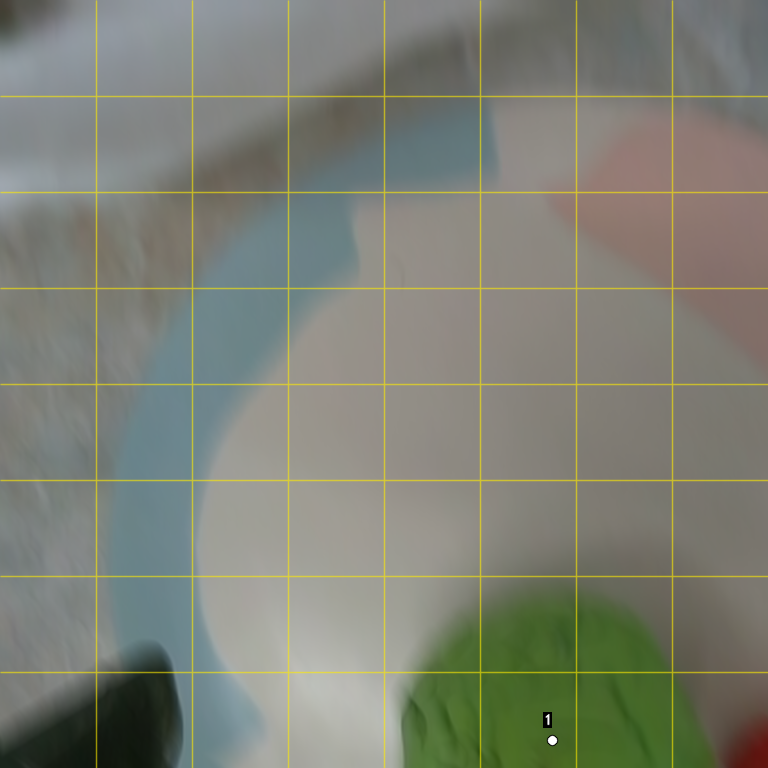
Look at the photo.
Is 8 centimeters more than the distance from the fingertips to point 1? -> Yes.
